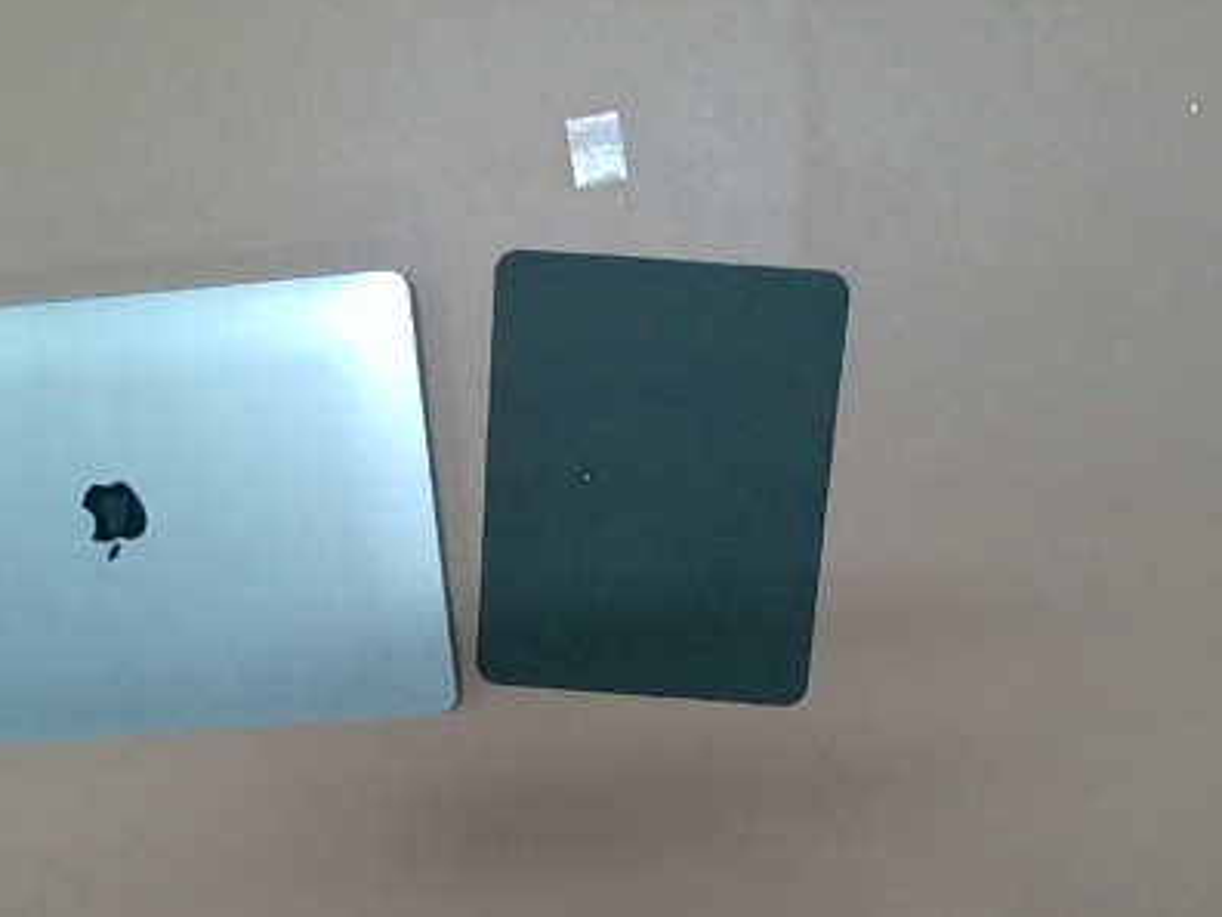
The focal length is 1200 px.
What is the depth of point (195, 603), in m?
0.579
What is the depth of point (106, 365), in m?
0.554
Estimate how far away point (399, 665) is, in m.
0.582
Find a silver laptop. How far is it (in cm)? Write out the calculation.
Pixel: (112, 517)
Edge pixels: (98, 301), (137, 728)
Size in the image = sqrt((137 - 98)**2 + (728 - 301)**2) = 429 px
Physical size ~ 20.6 cm
Distance = focal length * physical size / size in the image = 1200 * 20.6 / 429 = 57.6 cm
